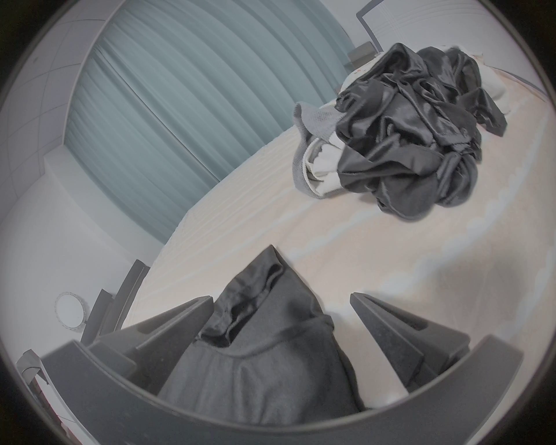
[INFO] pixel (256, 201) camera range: 35.4 centimeters
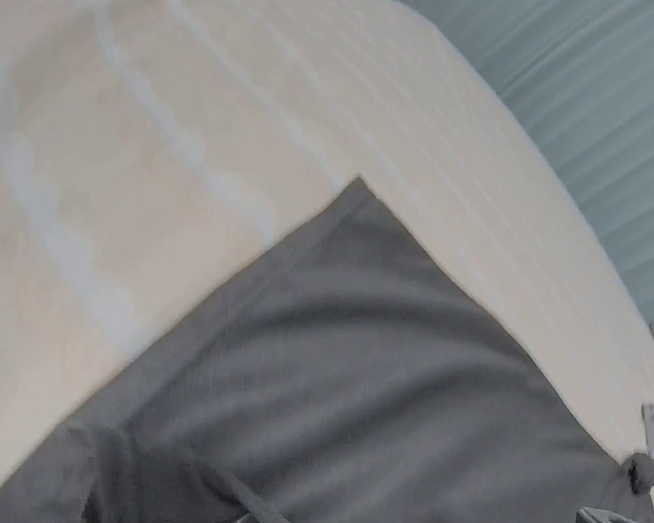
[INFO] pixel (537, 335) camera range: 28.3 centimeters
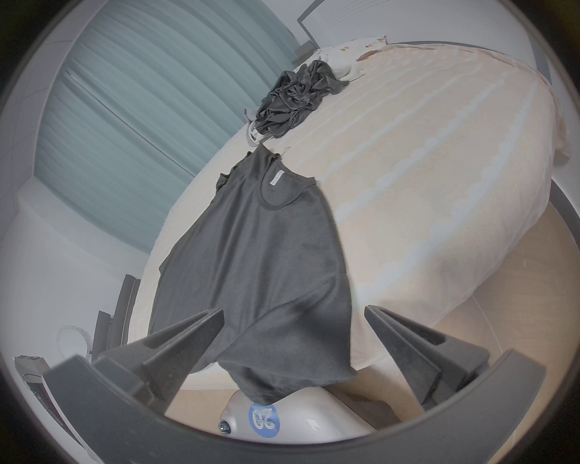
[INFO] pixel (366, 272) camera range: 12.1 centimeters
